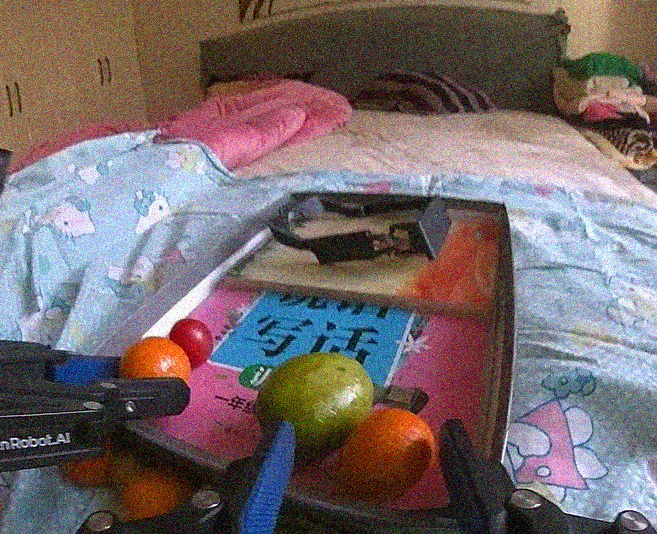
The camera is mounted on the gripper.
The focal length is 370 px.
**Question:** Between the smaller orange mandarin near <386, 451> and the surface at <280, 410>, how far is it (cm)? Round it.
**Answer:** About 5 centimetres apart.

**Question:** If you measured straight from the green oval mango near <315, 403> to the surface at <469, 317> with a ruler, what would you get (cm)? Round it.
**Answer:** Estimated: 13 centimetres.

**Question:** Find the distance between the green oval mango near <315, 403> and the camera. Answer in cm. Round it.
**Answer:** The camera is 14 centimetres from the green oval mango near <315, 403>.

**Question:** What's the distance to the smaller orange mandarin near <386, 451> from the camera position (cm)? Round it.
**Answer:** It's roughly 11 centimetres from the lens.

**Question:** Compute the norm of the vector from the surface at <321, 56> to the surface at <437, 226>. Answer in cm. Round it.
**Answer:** My estimate is 201 centimetres.

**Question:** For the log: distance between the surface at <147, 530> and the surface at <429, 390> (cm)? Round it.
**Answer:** Close to 15 centimetres.

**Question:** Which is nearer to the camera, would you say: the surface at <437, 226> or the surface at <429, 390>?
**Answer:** The surface at <429, 390>, I think.

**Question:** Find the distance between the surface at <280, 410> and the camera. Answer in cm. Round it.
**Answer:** 14 centimetres or so.

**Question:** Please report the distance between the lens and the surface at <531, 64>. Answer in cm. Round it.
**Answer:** Roughly 152 centimetres.

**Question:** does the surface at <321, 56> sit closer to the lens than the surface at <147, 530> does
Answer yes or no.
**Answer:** no

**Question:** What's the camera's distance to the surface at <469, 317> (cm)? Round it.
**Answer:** It's about 22 centimetres away.

